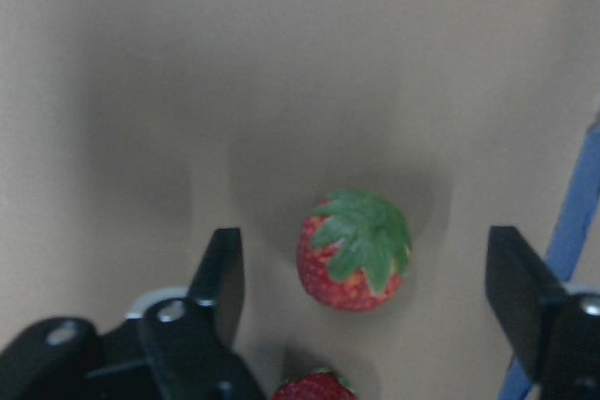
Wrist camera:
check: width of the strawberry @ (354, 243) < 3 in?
Yes
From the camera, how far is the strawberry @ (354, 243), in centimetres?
13.8
